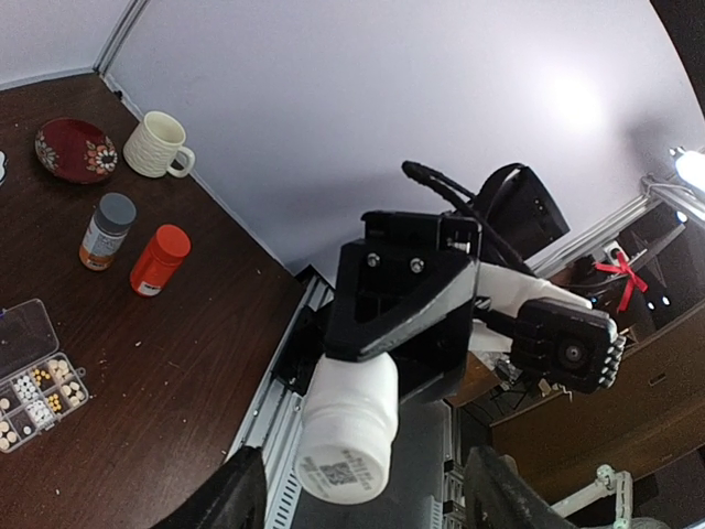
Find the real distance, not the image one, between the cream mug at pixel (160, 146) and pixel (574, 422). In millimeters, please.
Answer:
2963
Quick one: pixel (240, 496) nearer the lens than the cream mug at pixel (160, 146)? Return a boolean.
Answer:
True
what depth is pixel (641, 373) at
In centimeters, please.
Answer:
212.7
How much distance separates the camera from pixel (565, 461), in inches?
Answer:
85.6
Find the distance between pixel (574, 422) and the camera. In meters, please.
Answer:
2.342
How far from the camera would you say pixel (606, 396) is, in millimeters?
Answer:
2265
